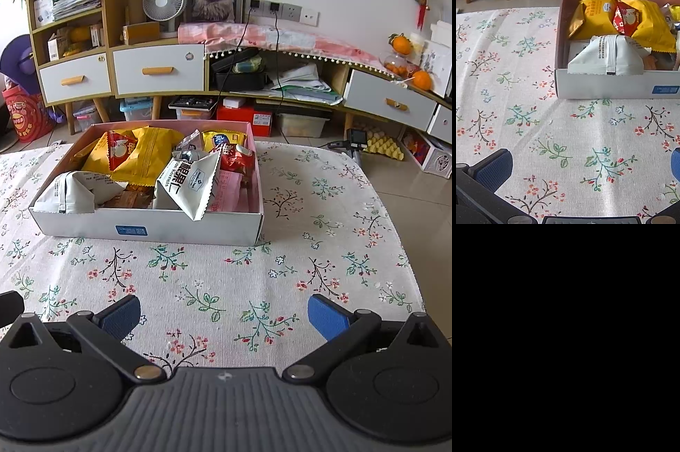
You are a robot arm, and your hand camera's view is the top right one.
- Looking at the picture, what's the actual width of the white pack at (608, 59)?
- roughly 4.1 cm
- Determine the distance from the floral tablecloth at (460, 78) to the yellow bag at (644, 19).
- ~26.4 cm
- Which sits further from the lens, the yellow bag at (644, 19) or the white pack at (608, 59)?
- The yellow bag lies farther out.
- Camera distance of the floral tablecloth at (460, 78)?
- Its depth is about 30.8 cm.
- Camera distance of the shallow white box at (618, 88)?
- Around 27.2 cm.
